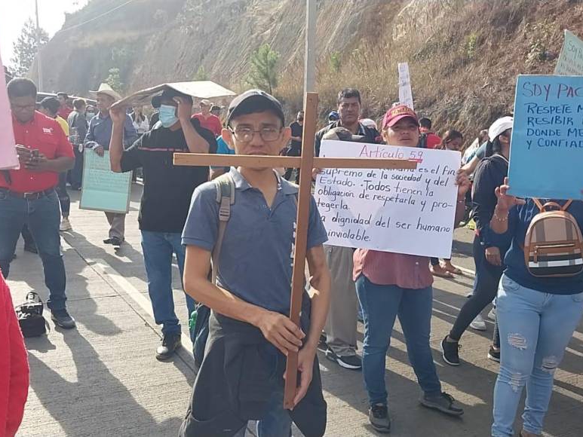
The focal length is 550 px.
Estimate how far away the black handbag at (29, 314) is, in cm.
437.5
